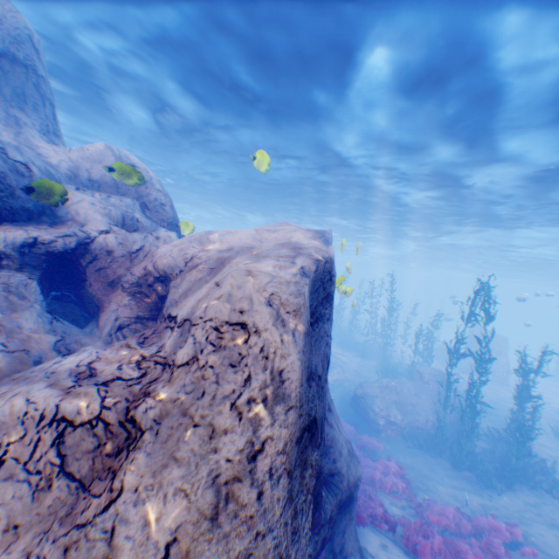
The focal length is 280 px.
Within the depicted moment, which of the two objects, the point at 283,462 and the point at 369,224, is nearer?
the point at 283,462

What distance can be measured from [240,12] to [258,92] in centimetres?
326

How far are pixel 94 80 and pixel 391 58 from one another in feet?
40.7

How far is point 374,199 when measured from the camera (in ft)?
67.9

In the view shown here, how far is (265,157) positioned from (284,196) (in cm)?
1855

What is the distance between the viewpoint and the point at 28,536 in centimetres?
235

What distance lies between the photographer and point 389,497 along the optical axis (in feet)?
33.2

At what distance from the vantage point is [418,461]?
13.0m

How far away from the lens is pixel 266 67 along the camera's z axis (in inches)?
378

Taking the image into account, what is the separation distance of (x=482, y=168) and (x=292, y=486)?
16221 mm

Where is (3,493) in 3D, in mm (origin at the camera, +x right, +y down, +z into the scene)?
(-2426, 1882, 2453)

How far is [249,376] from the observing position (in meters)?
2.72

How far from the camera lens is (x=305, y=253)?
14.0 feet

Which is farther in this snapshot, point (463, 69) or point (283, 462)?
point (463, 69)

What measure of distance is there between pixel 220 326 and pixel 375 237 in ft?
111

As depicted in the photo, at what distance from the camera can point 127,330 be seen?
5328mm

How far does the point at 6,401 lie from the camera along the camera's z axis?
9.01 feet

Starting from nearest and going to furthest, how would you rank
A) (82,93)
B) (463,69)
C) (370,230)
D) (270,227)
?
(270,227) → (463,69) → (82,93) → (370,230)

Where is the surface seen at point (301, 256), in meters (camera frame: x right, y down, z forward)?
(0.33, -0.34, 4.10)

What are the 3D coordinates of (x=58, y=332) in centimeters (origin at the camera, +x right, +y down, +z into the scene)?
(-366, 88, 463)

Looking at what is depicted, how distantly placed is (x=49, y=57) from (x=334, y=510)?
58.3 ft

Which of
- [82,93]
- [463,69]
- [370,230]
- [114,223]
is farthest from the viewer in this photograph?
[370,230]

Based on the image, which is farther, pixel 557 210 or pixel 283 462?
pixel 557 210
